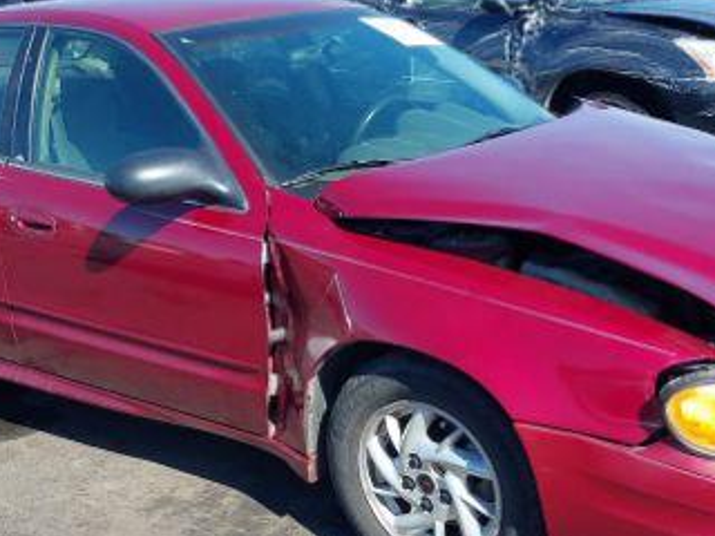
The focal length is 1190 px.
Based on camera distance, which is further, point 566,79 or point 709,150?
point 566,79

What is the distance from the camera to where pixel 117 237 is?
147 inches

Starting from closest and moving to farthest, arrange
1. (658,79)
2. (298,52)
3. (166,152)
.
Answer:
(166,152) < (298,52) < (658,79)

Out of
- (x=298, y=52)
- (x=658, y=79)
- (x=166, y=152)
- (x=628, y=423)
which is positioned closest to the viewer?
(x=628, y=423)

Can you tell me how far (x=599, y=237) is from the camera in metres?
3.03

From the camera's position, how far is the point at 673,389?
9.04 ft

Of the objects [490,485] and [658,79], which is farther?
[658,79]

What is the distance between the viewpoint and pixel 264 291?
11.3 feet

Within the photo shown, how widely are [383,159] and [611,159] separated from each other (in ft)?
2.29

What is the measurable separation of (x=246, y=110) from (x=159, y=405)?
3.28 ft

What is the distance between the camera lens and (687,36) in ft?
22.2

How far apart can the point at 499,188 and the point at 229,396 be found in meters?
1.05

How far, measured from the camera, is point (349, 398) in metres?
3.34

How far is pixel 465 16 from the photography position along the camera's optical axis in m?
7.39

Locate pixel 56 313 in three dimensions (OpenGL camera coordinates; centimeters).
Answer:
(-102, -16, -404)

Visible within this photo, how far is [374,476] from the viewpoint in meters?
3.40

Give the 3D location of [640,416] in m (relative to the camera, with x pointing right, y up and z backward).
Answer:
(0.66, -0.35, -2.79)

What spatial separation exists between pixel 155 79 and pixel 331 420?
126cm

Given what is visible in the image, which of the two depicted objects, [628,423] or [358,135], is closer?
[628,423]

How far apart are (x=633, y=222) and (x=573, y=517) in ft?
2.57

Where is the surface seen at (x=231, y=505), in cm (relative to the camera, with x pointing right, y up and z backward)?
(-42, -80, -397)

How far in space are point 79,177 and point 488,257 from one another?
4.87 ft

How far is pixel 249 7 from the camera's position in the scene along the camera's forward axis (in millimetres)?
4321
